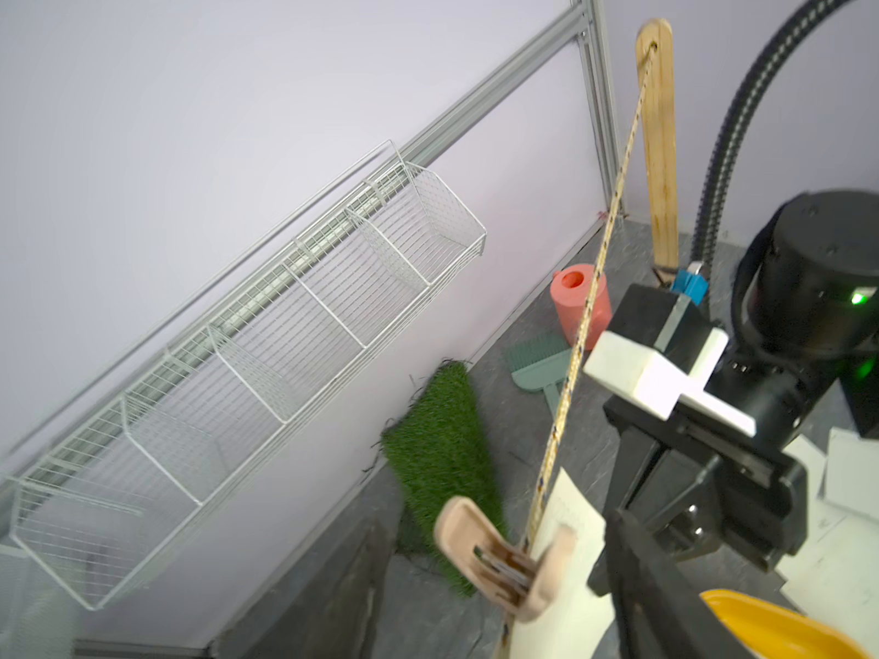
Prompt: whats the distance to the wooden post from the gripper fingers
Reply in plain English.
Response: From the fingertips, the distance to the wooden post comes to 350 mm.

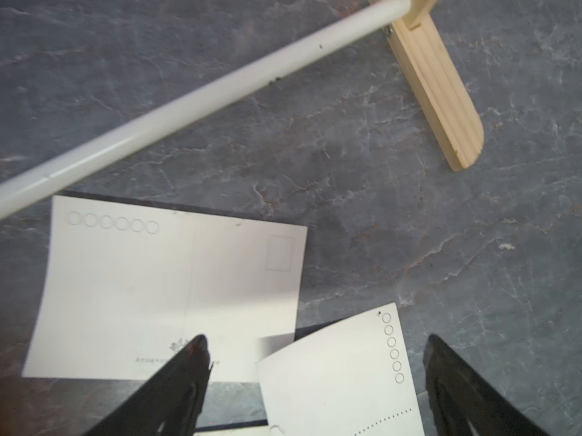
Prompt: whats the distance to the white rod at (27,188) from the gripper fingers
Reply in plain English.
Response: From the fingertips, the distance to the white rod comes to 157 mm.

